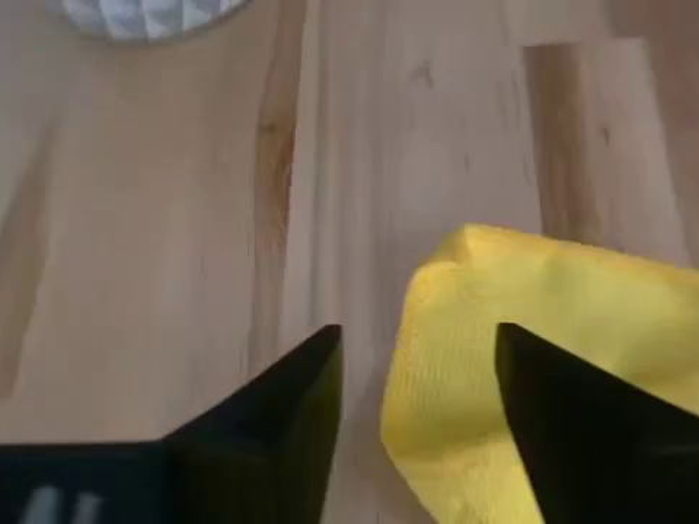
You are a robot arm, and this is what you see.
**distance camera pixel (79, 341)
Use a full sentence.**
The estimated depth of pixel (79, 341) from the camera is 0.166 meters.

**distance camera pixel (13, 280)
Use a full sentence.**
The estimated depth of pixel (13, 280) from the camera is 0.178 meters.

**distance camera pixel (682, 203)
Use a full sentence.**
The estimated depth of pixel (682, 203) from the camera is 0.146 meters.

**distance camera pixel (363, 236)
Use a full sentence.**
The estimated depth of pixel (363, 236) from the camera is 0.161 meters.

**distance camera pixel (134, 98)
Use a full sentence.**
The estimated depth of pixel (134, 98) from the camera is 0.198 meters.

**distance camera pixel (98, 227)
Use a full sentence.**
The estimated depth of pixel (98, 227) from the camera is 0.180 meters.

